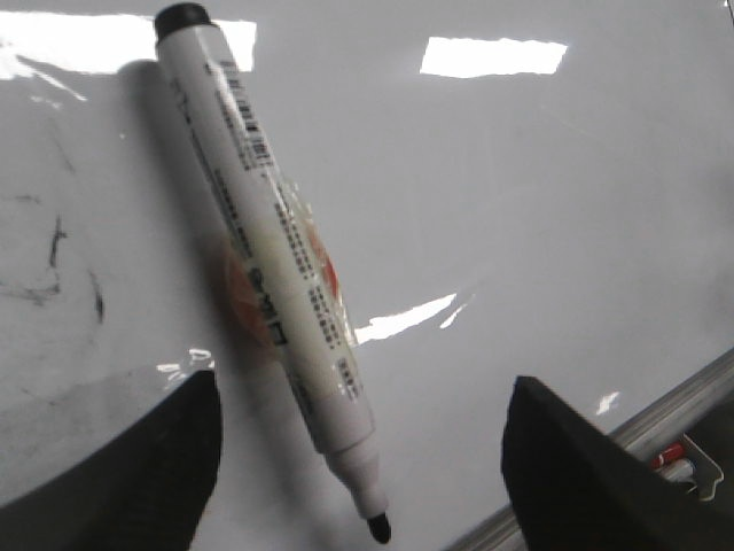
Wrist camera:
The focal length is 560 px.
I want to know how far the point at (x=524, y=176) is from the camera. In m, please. 0.233 m
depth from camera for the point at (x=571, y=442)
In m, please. 0.087 m
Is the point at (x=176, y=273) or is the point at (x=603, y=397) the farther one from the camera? the point at (x=603, y=397)
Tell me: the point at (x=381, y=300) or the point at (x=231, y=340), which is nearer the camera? the point at (x=231, y=340)
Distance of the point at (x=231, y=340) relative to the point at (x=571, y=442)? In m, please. 0.088 m
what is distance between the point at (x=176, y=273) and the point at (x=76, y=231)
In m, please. 0.024 m
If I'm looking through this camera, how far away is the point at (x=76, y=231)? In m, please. 0.127 m
